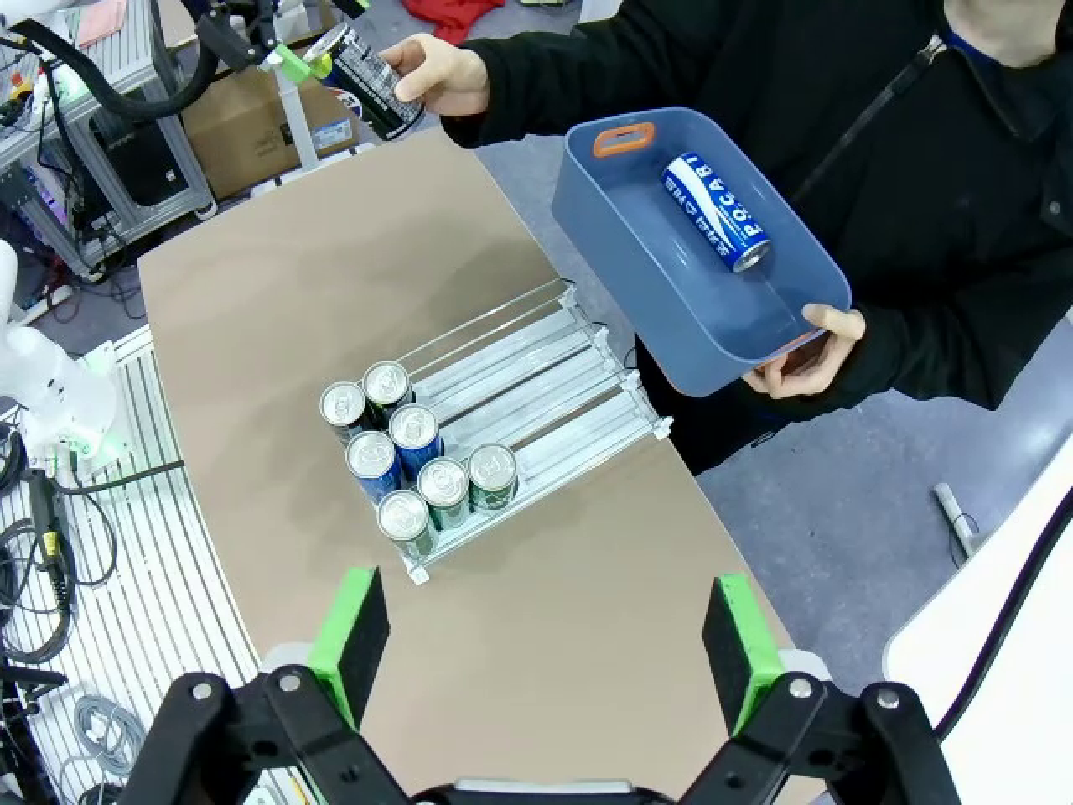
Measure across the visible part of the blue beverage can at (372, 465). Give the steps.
Physical size: about 4.9 cm
Edge pixels: (356, 477), (395, 450)
Size in the image = sqrt((395 - 356)^2 + (477 - 450)^2) = 47 px
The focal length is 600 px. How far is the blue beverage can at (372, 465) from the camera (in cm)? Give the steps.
Depth = focal length * physical size / size in the image = 600 * 4.9 / 47 = 62.6 cm
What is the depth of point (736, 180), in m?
0.585
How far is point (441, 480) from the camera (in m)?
0.600
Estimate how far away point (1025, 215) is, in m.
0.432
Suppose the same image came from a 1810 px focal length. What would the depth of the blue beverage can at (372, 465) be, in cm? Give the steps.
Depth = focal length * physical size / size in the image = 1810 * 4.9 / 47 = 188.7 cm
